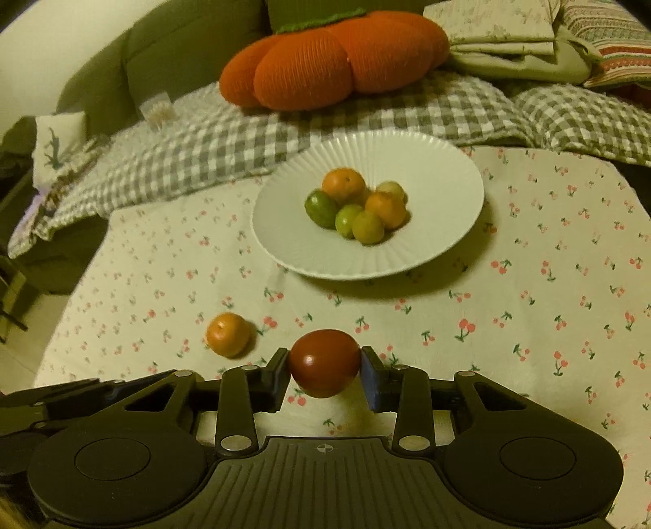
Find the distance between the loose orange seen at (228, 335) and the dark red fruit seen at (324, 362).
12.3 cm
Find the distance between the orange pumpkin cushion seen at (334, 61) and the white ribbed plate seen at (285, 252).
24.5 cm
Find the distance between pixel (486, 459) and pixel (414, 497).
1.8 cm
